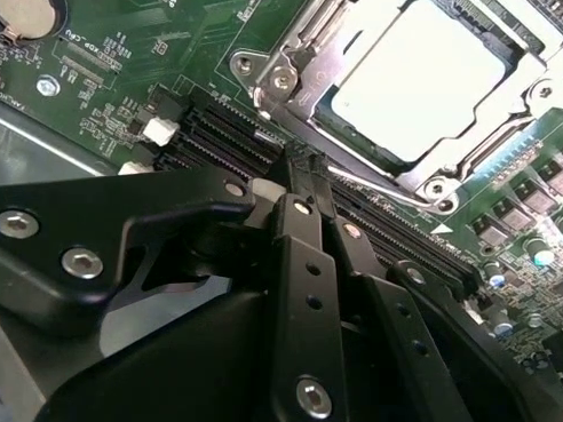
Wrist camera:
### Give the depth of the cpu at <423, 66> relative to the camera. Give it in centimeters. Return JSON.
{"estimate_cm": 13.9}

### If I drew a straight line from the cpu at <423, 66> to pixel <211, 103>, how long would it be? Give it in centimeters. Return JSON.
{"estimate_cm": 6.9}

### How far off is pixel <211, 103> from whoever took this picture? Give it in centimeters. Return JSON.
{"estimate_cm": 15.3}

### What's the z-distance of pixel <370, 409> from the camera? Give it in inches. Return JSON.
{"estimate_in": 2.9}

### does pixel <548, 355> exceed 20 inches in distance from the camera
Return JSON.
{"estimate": false}

